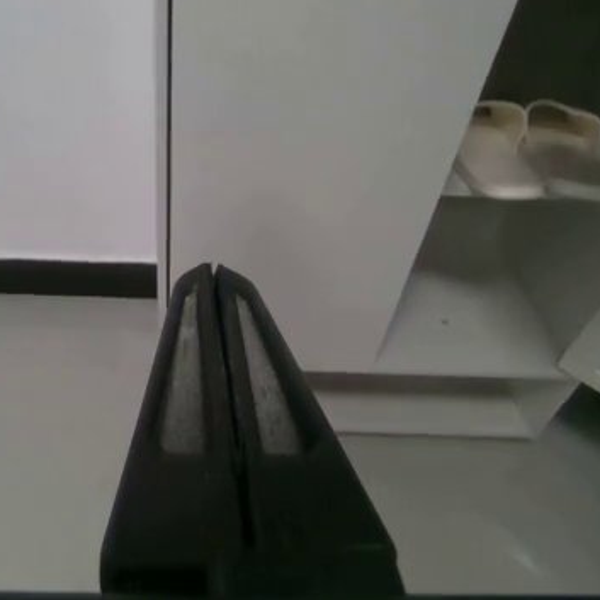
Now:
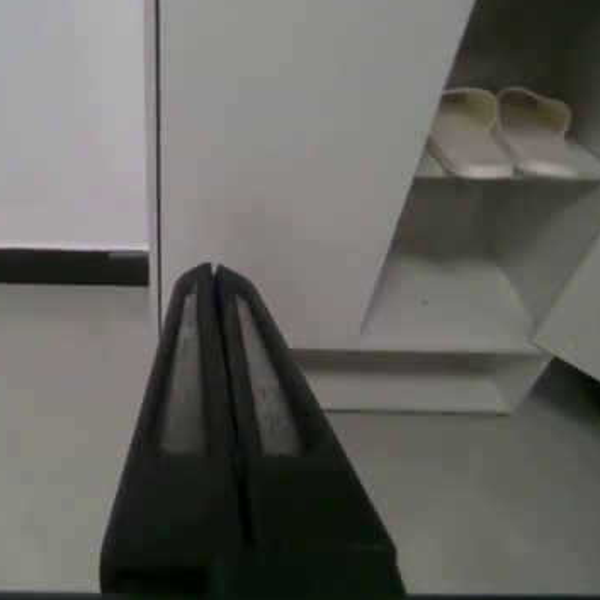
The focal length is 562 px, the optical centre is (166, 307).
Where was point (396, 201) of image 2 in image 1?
[421, 222]
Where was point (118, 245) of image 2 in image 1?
[126, 257]
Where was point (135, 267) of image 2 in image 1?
[143, 280]
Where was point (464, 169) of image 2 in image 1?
[492, 188]
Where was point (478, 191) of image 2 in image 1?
[501, 211]
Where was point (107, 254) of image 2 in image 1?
[115, 266]
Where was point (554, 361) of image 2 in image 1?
[581, 387]
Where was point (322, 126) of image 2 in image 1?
[344, 144]
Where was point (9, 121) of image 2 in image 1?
[15, 130]
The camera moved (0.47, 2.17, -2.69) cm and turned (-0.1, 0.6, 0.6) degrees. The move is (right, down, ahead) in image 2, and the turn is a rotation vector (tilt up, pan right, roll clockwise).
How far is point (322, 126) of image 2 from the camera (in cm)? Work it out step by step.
Match in image 1: (344, 144)
Lens distortion: small
Without the rotation = (344, 144) rotated by (0.1, -0.6, -0.6) degrees = (336, 142)
Parallax in y = 142 − 126 = 16 px
Pixels from centre = 142 − 307 = -165 px
Depth = (focal length × move down − pixels from centre × move ahead) / parallax = (562 × 2.17 − (-165) × (-2.69)) / 16 = (1219.54 − 443.85) / 16 = 775.69 / 16 = 48.5 cm
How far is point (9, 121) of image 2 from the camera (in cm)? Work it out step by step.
Match in image 1: (15, 130)
Lens distortion: small
Without the rotation = (15, 130) rotated by (0.1, -0.6, -0.6) degrees = (7, 130)
Parallax in y = 130 − 121 = 9 px, too small to triangulate
Estimated depth ≈ 75.9 cm
